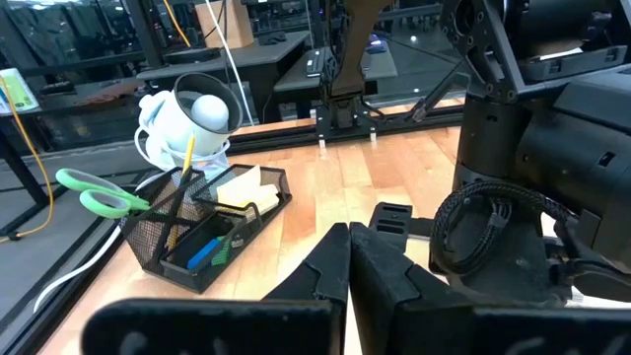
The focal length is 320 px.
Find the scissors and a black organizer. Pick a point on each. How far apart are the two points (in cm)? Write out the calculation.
Scissors: pixel (104, 197), depth ≈ 31.3 cm
Black organizer: pixel (168, 232), depth ≈ 37.8 cm
Gap across the image ≈ 5.5 cm
Depth gap = 37.8 - 31.3 = 6.5 cm
Total distance = sqrt(gap across the image^2 + depth gap^2) = sqrt(5.5^2 + 6.5^2) = 8.5 cm
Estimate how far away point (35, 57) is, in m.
2.853
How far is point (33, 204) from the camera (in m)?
2.381
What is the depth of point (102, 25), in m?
2.822
